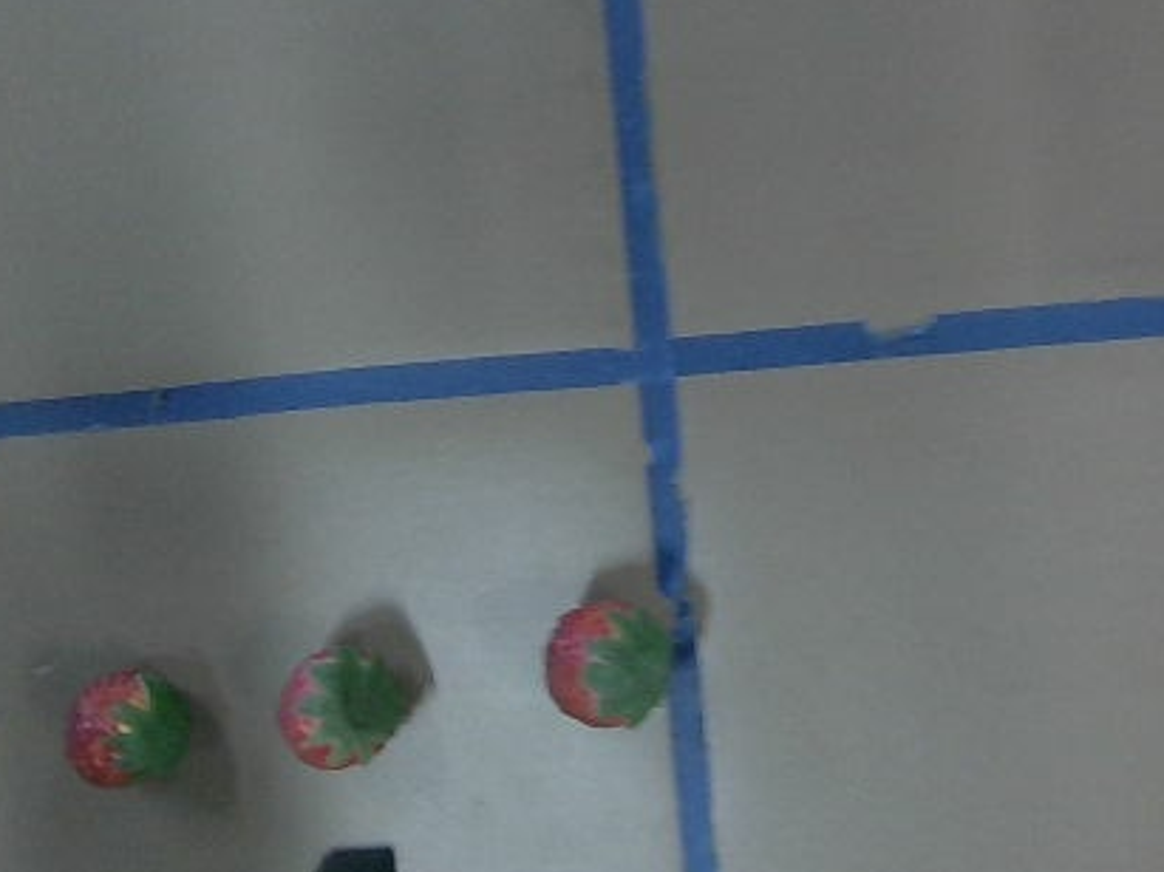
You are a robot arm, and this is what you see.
Question: What's the minimum gripper opening that fits around the strawberry at <610, 646>? Answer in centimetres. Say it as you would aloud.
Answer: three centimetres

Question: Let me know the depth of the strawberry at <610, 646>. Answer in centimetres. Say it as you would aloud.
Answer: thirty-two centimetres

